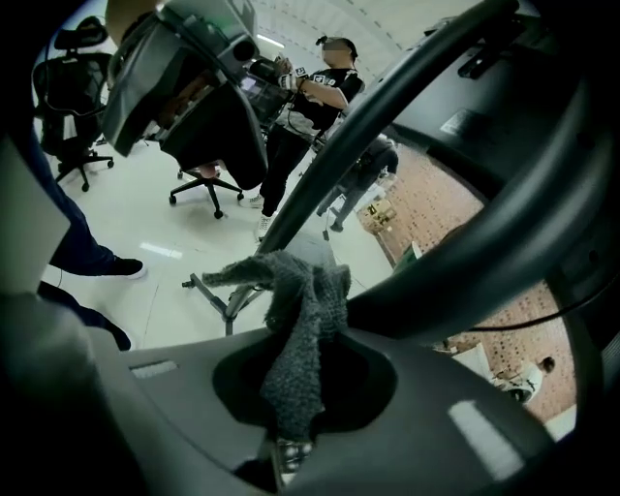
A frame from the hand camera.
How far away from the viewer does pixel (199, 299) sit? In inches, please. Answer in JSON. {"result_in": 24.7}
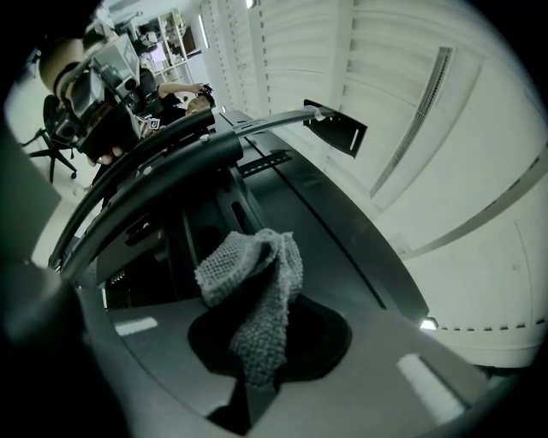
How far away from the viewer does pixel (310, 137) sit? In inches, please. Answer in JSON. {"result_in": 70.0}
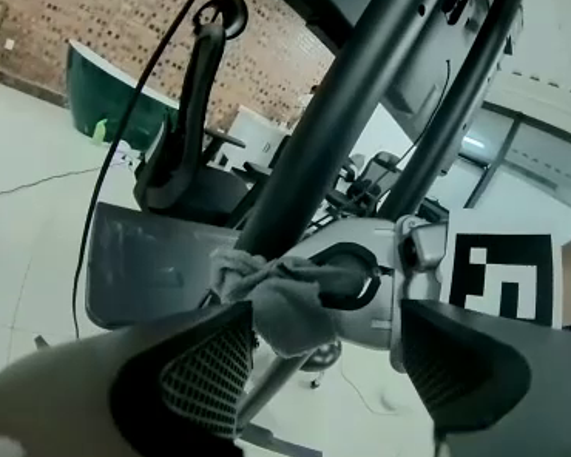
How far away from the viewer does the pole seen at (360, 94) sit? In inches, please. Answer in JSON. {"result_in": 5.8}
